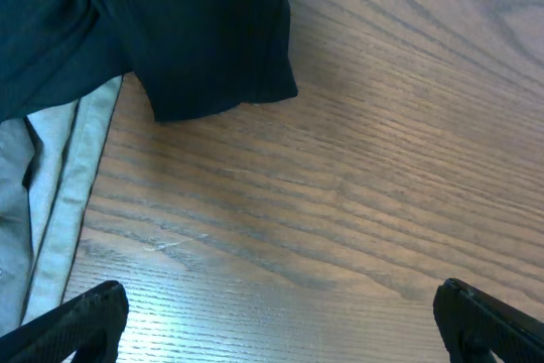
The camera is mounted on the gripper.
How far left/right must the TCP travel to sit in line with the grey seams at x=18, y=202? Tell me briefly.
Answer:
Around 135 mm left.
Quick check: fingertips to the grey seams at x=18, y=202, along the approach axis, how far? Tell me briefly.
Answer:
I'd say 74 mm.
